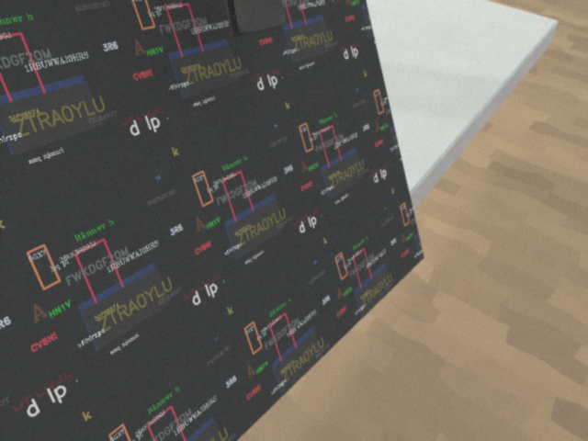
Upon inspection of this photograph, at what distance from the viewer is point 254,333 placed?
20.8cm

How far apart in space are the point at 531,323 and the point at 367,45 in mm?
965

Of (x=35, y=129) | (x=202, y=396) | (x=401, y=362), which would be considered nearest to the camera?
(x=35, y=129)

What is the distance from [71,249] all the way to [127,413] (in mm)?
53

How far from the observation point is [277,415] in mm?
950

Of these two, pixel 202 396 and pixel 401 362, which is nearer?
pixel 202 396

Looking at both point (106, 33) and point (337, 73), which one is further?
point (337, 73)

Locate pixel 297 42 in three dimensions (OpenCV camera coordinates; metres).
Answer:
(0.001, -0.072, 0.228)

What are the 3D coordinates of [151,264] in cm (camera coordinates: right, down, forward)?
(-4.4, 1.4, 17.5)

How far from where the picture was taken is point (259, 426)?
0.94 meters

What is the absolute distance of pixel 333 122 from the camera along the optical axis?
9.64 inches

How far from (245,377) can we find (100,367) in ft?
0.19

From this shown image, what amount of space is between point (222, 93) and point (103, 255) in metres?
0.07

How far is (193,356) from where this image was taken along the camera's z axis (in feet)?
0.61

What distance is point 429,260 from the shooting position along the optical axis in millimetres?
1194

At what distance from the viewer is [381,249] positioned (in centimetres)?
27.3

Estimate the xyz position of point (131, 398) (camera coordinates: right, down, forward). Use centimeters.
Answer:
(-4.9, 5.4, 17.0)

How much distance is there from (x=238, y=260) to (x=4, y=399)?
8.6 cm

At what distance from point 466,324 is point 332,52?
3.068 feet

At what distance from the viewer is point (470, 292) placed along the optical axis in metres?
1.14

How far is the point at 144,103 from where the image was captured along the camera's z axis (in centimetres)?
17.4

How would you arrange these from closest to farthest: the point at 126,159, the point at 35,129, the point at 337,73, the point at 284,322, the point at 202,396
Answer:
the point at 35,129 < the point at 126,159 < the point at 202,396 < the point at 284,322 < the point at 337,73

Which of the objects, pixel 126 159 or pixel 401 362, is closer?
pixel 126 159
